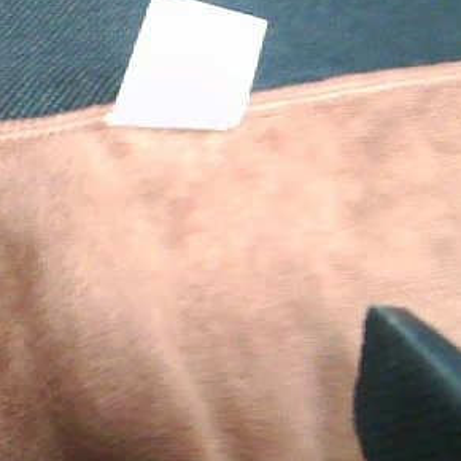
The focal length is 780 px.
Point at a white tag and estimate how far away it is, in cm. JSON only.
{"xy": [188, 64], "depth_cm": 20.2}
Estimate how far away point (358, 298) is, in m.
0.172
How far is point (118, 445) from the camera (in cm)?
14.9
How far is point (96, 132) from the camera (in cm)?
18.9
